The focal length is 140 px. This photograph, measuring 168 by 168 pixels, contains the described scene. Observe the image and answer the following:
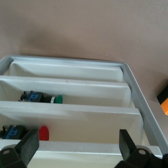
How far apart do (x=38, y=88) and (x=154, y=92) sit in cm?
30.8

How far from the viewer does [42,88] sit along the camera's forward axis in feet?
0.89

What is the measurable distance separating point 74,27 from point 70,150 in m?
0.23

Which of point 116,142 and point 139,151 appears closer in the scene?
point 139,151

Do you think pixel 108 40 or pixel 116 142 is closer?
pixel 116 142

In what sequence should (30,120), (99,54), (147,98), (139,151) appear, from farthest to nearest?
(147,98)
(99,54)
(30,120)
(139,151)

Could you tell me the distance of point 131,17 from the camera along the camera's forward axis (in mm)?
267

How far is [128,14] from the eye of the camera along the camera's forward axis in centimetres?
26.4

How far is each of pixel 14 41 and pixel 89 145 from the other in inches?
11.05

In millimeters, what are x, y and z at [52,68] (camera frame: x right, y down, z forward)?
(-73, -37, 315)

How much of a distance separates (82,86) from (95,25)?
0.13 metres

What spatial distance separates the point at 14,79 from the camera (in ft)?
0.86

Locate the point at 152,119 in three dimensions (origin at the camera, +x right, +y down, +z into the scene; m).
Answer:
(0.098, 0.051, 0.190)

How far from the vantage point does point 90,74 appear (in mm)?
318

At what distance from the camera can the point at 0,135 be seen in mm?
228

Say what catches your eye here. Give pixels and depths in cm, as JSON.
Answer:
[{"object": "red-capped button", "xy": [44, 133], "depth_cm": 22.9}]

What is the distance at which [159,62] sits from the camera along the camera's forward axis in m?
0.32

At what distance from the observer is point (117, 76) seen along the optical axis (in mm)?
310
